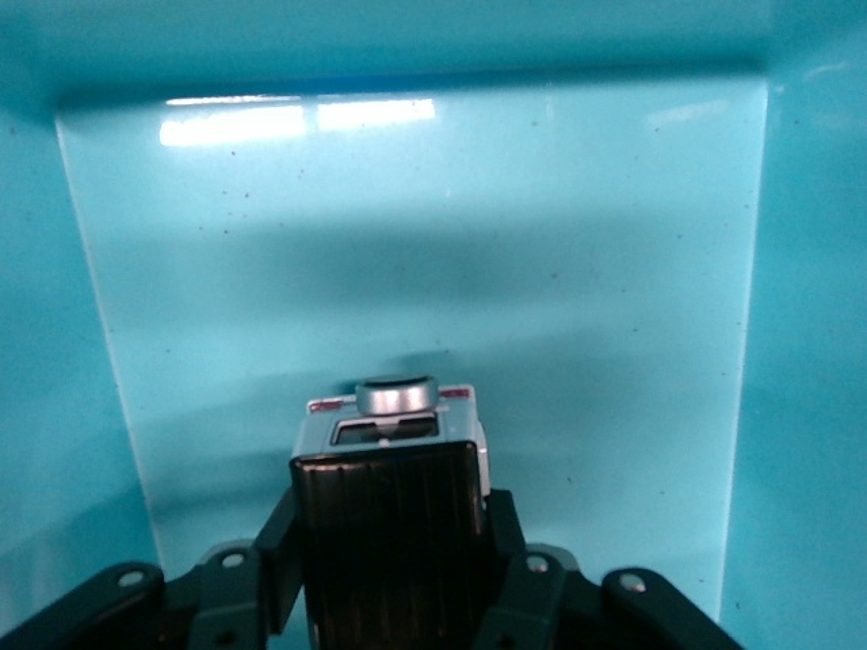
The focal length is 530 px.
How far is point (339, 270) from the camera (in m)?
0.168
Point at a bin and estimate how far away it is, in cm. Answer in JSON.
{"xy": [585, 210], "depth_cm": 17.3}
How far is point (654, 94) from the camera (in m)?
0.166
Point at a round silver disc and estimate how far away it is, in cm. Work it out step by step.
Pixel: (384, 396)
Edges: (356, 397), (437, 393)
Size in the image = √((437 − 356)² + (397 − 393)²) = 81 px
Physical size ≈ 2.3 cm
Depth = focal length × physical size / size in the image = 530 × 2.3 / 81 = 15.0 cm
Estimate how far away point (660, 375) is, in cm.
19.2
